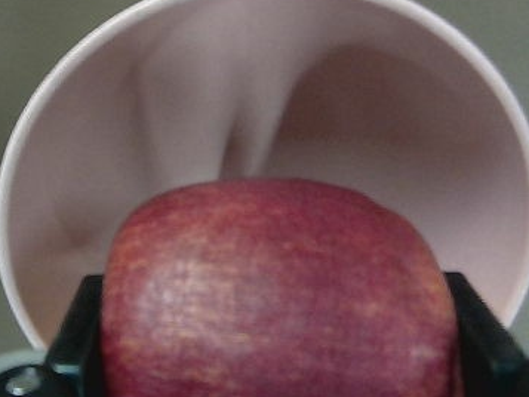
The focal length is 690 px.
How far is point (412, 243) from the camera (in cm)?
13.8
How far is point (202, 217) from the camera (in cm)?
13.4
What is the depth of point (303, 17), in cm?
18.9
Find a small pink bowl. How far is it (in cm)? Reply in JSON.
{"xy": [180, 85], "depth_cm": 19.4}
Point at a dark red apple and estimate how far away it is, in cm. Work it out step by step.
Pixel: (274, 337)
Opposite edges: (100, 339), (458, 339)
Apparent size = 458 - 100 = 358 px
Real size: about 6.6 cm
Depth = focal length * real size / apparent size = 690 * 6.6 / 358 = 12.7 cm
